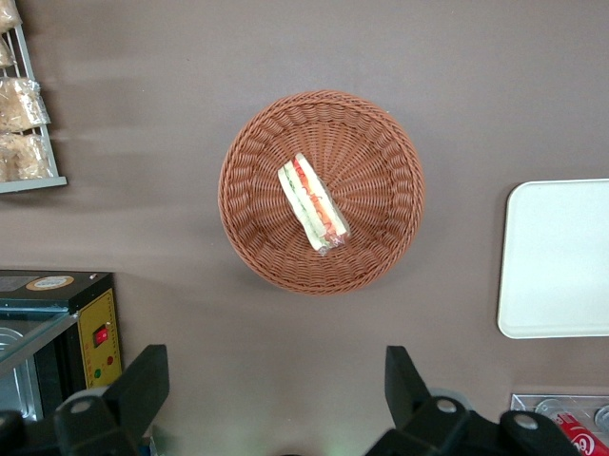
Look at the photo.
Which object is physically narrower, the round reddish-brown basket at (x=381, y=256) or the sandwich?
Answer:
sandwich
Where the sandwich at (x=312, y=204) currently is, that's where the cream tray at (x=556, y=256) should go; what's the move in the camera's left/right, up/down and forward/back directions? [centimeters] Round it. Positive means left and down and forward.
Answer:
[40, -8, -11]
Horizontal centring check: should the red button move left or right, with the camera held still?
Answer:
right
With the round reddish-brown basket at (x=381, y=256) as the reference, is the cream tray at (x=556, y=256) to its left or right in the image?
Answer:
right
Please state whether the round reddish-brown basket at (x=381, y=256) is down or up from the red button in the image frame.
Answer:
up
